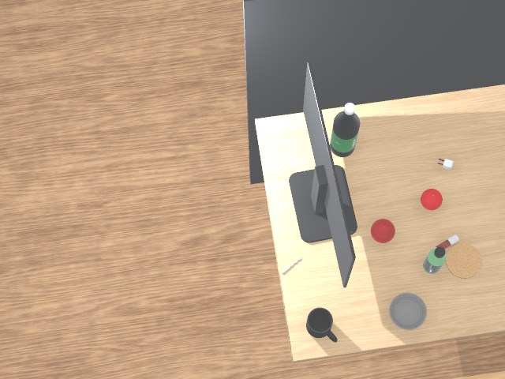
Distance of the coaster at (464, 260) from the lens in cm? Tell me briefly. Estimated at 320 cm.
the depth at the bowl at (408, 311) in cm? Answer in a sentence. The camera is 316 cm from the bowl at (408, 311).
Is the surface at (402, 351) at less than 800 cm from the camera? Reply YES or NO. YES
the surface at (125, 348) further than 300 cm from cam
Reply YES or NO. YES
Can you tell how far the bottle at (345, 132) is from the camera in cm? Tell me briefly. Maybe 312 cm.
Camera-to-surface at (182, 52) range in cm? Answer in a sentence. Its depth is about 445 cm.
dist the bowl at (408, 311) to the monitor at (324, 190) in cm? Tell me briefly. Looks like 44 cm.
